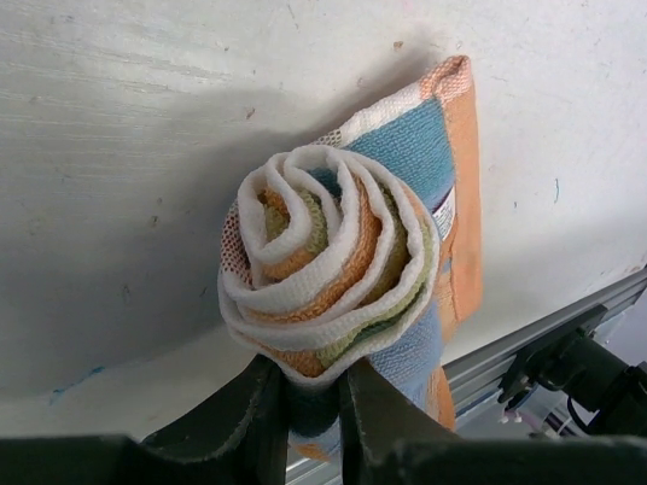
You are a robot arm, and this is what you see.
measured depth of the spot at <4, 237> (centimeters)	10.0
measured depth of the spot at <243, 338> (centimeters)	11.3
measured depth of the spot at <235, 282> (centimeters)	10.8
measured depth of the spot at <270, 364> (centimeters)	11.1
